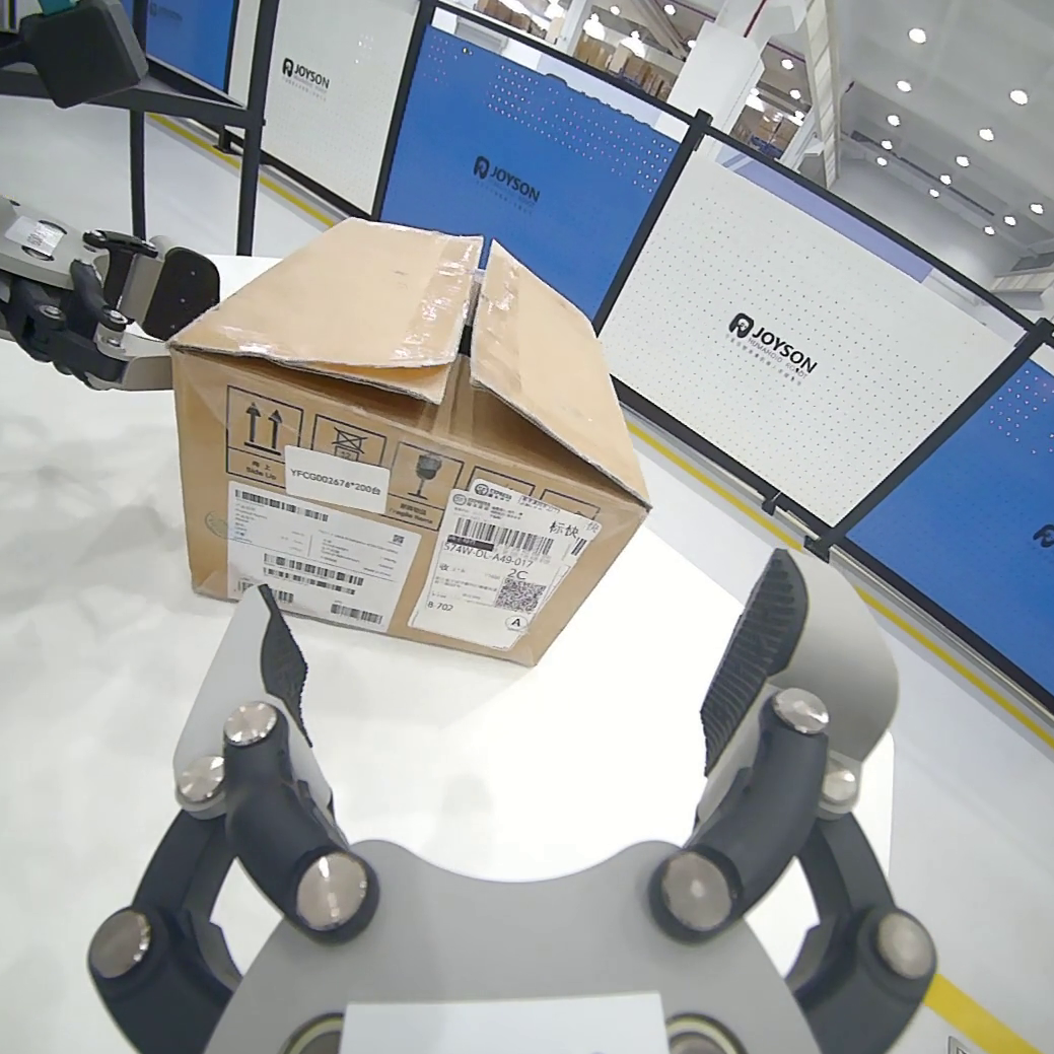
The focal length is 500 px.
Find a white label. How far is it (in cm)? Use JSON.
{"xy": [337, 567], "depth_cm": 29.6}
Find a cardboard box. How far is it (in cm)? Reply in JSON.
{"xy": [423, 478], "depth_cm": 25.3}
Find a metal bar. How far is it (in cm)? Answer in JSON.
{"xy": [1041, 333], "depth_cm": 162.2}
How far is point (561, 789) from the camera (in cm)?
31.4
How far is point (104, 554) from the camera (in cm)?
30.8
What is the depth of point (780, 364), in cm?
211.5
